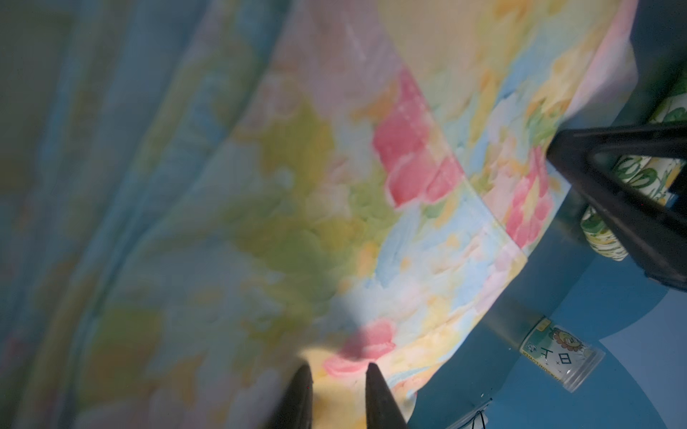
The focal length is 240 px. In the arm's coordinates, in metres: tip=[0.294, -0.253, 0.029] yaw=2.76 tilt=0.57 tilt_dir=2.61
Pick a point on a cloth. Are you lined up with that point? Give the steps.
Cloth: at (383, 227)
Going straight down, the gripper lands at: (334, 362)
Error right in the picture ≈ 0.021 m
Error up in the picture ≈ 0.052 m
Picture right, in the arm's axes = (cos(yaw), sin(yaw)) = (cos(2.76), sin(2.76)) = (-0.928, 0.372)
Picture up, in the arm's axes = (-sin(yaw), cos(yaw)) = (-0.372, -0.928)
Move = error right · picture right + error up · picture up = 0.021 · (-0.928, 0.372) + 0.052 · (-0.372, -0.928) = (-0.039, -0.040) m
Goal = tip + move = (0.294, -0.253) + (-0.039, -0.040) = (0.255, -0.293) m
Length of the move = √((-0.039)² + (-0.040)²) = 0.056 m
Lined up (within 0.02 m)? 0.056 ≥ 0.02, so no
